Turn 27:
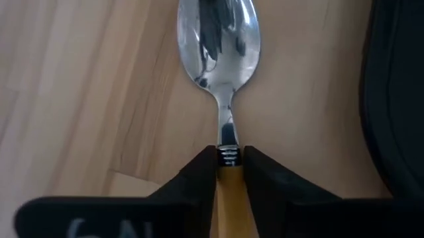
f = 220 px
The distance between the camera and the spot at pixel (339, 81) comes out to one hundred eight millimetres.
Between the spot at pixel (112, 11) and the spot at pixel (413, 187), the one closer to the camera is the spot at pixel (413, 187).
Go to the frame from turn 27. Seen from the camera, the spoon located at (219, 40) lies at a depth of one hundred eight millimetres.
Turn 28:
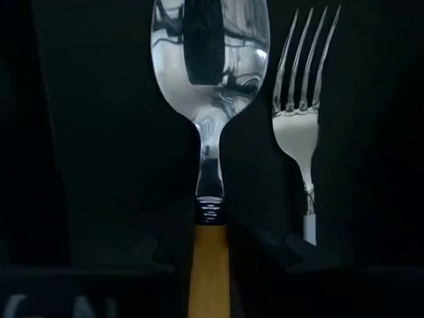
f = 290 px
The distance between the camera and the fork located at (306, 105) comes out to one hundred twenty-seven millimetres.
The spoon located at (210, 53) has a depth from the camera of one hundred eight millimetres.
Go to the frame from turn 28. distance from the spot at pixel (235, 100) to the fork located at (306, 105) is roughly thirty-five millimetres
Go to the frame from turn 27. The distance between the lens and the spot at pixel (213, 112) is one hundred twelve millimetres.
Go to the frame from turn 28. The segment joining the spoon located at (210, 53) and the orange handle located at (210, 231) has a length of sixty-six millimetres.
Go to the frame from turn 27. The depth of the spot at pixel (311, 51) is one hundred ten millimetres.
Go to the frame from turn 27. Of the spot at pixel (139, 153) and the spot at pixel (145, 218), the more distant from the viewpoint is the spot at pixel (139, 153).
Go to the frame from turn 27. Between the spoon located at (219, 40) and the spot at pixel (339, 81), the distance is sixty-four millimetres.
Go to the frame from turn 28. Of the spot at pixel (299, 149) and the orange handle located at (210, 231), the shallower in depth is the orange handle located at (210, 231).
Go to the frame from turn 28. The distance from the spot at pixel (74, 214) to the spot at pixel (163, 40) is seventy-seven millimetres.
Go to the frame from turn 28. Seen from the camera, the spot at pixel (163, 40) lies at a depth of one hundred seven millimetres.
